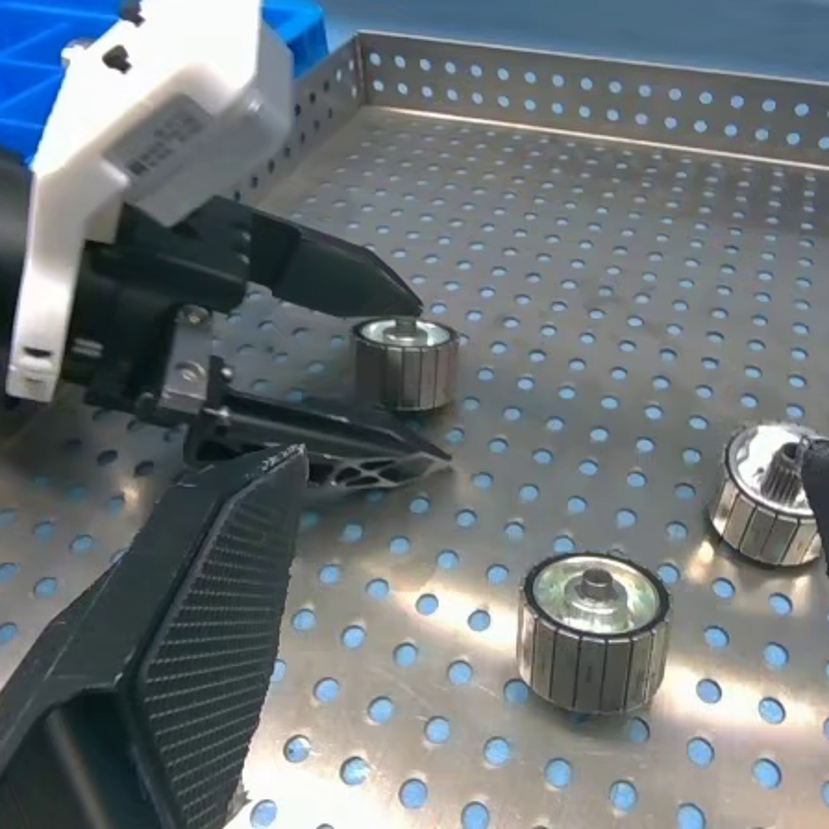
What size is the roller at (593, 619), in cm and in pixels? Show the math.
Actual size ≈ 4.0 cm
Opposite edges: (587, 715), (598, 554)
Size in pixels = √((598 − 587)² + (715 − 554)²) = 161 px
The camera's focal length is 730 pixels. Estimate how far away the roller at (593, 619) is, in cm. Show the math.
Depth = focal length × actual size / size in pixels = 730 × 4.0 / 161 = 18.1 cm
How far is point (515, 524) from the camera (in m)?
0.236
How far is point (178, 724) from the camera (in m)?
0.063
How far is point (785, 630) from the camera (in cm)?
20.6
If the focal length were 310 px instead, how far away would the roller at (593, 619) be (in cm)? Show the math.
Depth = focal length × actual size / size in pixels = 310 × 4.0 / 161 = 7.7 cm
